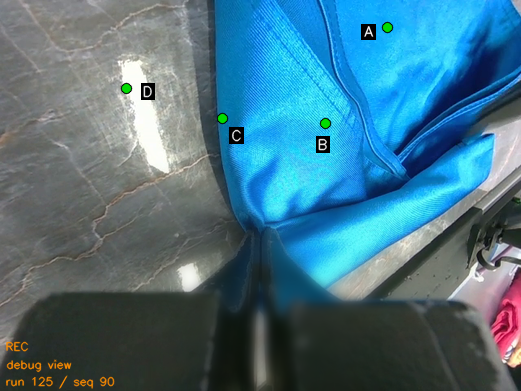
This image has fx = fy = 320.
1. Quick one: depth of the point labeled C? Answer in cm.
11.9
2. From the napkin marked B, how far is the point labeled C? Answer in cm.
5.7
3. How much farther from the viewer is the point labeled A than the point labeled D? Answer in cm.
6.4
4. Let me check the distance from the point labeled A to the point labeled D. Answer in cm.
13.4
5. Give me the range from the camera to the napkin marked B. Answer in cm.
15.3
